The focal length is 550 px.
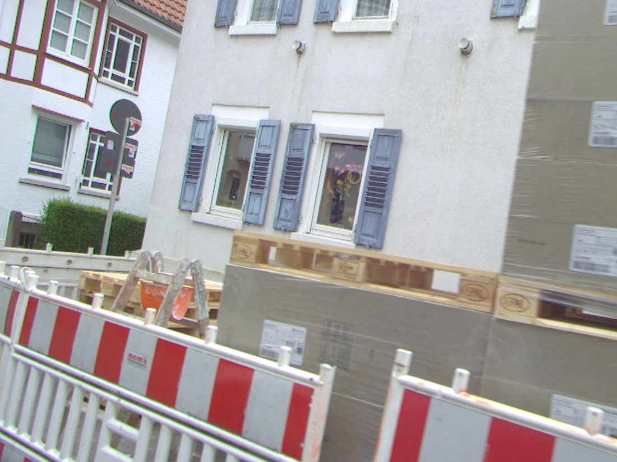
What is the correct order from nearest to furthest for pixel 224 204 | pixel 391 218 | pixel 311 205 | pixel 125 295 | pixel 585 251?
pixel 585 251 → pixel 125 295 → pixel 391 218 → pixel 311 205 → pixel 224 204

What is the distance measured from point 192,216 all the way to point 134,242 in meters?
5.74

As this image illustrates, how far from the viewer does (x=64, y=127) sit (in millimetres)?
15712

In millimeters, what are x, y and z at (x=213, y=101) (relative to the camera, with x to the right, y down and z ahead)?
(-1481, -2014, 9365)

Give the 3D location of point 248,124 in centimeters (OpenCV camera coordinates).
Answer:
(-88, -159, 887)

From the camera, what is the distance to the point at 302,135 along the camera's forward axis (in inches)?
319

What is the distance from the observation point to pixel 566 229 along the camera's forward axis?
5.59 feet

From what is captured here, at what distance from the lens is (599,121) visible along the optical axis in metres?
1.72

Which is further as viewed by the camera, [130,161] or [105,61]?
[105,61]

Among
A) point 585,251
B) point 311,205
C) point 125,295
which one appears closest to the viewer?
point 585,251

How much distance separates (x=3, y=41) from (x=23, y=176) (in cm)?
304

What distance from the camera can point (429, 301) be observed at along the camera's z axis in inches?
92.1

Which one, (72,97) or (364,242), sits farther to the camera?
(72,97)

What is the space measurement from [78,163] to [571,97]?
15.8 m

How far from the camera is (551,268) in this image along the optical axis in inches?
69.0

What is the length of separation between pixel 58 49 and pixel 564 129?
613 inches

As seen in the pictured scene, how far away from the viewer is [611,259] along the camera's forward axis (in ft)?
5.23

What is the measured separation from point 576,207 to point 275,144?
6.91 metres

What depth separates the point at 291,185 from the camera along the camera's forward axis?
8151 mm

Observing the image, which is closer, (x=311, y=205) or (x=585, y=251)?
(x=585, y=251)

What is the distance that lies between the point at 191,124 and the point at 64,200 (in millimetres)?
7373

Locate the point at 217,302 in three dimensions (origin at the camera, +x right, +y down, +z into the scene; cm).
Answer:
(-84, 66, 550)

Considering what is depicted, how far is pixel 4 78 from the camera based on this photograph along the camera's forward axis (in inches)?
574
